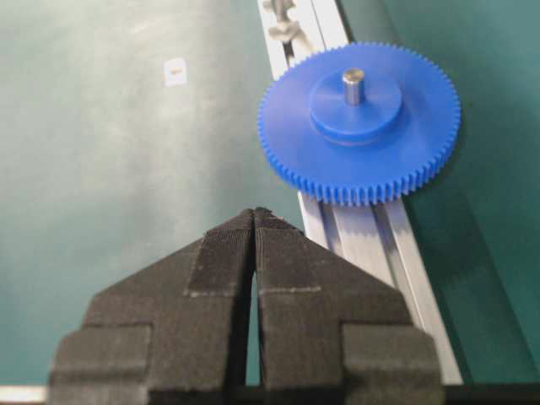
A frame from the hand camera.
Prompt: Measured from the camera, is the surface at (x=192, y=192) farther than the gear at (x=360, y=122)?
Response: yes

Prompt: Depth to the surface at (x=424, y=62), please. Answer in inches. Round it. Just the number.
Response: 13

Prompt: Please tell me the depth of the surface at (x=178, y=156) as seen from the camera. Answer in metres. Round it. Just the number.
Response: 0.40

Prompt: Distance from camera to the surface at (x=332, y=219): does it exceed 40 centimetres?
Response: no

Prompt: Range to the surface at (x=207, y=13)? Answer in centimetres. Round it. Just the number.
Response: 49

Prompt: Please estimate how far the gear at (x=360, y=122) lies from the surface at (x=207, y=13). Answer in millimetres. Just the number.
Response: 241

